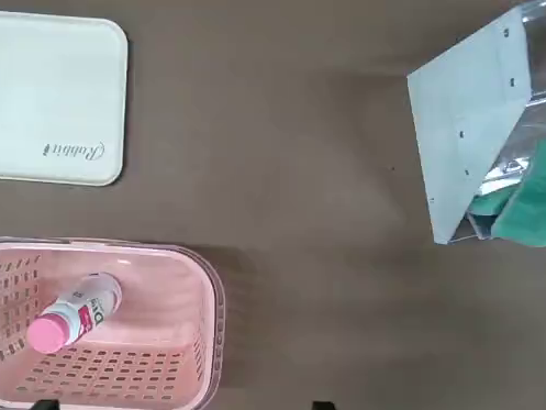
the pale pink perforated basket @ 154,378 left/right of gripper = Left
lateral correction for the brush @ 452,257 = No brush visible
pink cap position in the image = 48,334
